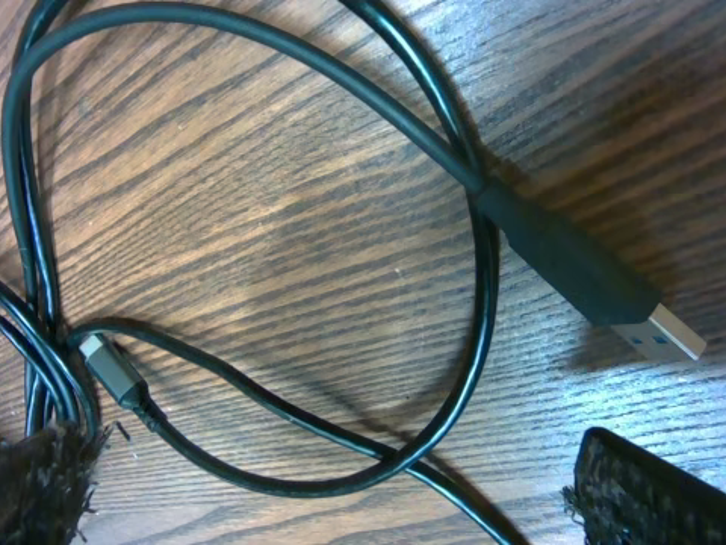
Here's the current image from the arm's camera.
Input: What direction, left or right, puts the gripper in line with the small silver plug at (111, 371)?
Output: From what I can see, left.
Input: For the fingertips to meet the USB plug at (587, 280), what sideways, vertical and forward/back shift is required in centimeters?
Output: You'd move 4.5 cm right, 3.2 cm up and 0.9 cm forward.
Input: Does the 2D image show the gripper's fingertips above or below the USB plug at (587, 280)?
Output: In the 2D image, the gripper's fingertips are below the USB plug at (587, 280).
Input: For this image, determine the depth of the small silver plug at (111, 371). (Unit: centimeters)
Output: I'd estimate 17.2 cm.
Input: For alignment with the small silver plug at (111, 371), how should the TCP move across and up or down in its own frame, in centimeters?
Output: The in-plane displacement from the gripper axis to the small silver plug at (111, 371) amounts to 8.1 cm left and 3.3 cm down.
